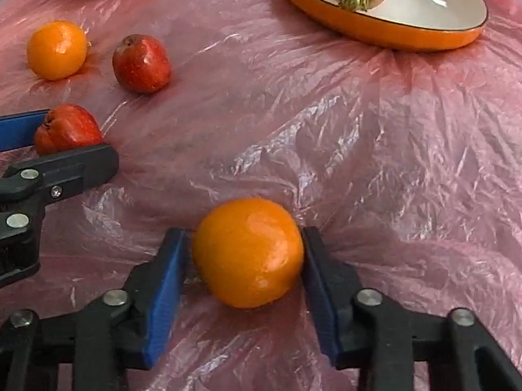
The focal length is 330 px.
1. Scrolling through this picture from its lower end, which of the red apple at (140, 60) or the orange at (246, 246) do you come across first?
the orange
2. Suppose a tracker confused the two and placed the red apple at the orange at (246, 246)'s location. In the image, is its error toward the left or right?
right
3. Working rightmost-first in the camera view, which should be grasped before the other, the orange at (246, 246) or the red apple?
the orange
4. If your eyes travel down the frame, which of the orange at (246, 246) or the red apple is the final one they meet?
the orange
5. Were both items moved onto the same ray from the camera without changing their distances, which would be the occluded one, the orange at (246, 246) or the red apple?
the red apple
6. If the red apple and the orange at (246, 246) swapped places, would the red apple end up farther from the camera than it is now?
no
